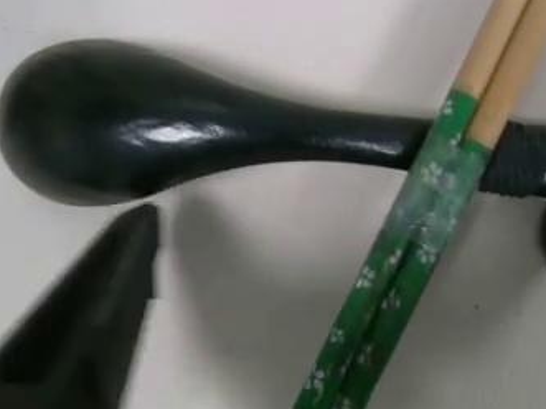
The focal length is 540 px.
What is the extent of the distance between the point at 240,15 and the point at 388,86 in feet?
0.141

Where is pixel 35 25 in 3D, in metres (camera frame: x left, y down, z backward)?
(0.065, -0.049, -0.157)

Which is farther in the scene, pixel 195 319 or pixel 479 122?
pixel 195 319

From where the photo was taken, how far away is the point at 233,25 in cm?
14.6

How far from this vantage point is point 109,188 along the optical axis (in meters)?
0.137

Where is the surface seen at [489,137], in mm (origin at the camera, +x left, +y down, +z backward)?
(-49, -15, -121)

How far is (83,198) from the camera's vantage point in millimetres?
140

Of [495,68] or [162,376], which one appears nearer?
[495,68]

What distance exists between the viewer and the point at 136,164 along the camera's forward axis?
13.4 centimetres

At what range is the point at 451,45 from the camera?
13.8 centimetres

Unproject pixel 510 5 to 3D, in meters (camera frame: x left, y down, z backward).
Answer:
(-0.054, -0.045, -0.121)

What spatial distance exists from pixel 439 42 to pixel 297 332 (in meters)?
0.085

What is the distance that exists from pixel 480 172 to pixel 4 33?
0.134 m

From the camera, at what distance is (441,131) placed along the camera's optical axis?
12.1 cm

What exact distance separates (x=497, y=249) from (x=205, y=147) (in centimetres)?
7.9

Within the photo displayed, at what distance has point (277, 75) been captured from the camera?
0.473ft

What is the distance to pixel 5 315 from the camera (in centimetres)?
15.8

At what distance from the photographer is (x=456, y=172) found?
0.393ft

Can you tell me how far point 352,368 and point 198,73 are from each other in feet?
0.264

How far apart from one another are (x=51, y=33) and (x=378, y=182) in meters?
0.099

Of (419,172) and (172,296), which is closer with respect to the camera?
(419,172)
